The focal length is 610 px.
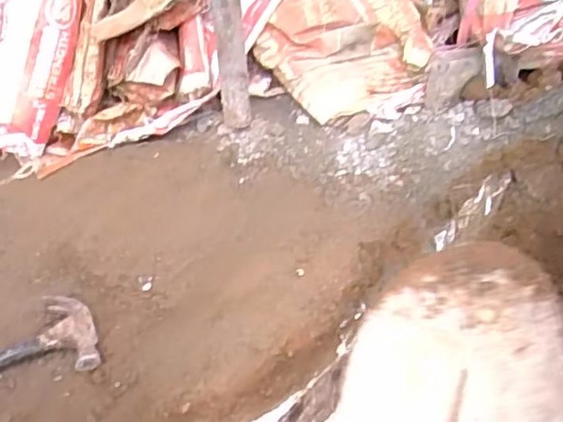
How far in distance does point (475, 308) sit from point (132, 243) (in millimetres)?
569

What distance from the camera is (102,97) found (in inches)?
45.66

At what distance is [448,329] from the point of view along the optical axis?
0.582m

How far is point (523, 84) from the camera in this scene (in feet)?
3.516

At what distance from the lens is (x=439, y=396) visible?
1.864 feet

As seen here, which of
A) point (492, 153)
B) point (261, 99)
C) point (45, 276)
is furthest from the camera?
point (261, 99)

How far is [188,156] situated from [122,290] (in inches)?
11.24

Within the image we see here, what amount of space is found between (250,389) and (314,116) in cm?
50.7

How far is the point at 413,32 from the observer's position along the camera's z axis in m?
1.098

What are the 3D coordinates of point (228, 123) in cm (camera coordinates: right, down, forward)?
(-9.2, -15.2, 105.3)

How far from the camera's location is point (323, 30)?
1.065m

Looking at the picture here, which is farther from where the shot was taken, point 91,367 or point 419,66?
point 419,66

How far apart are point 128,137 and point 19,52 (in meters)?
0.303

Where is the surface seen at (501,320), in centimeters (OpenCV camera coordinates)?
(19.6, 9.7, 54.7)

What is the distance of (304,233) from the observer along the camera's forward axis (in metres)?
0.883

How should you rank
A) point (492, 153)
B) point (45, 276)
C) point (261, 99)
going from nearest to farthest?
point (45, 276), point (492, 153), point (261, 99)

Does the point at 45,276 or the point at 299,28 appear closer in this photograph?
the point at 45,276

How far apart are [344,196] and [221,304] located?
263mm

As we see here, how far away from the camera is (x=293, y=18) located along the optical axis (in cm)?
106.0

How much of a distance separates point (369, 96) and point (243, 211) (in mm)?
301

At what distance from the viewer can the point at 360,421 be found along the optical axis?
1.946 ft

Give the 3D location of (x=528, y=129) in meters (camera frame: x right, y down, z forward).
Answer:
(0.441, -0.145, 1.088)

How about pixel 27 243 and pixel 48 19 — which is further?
pixel 48 19
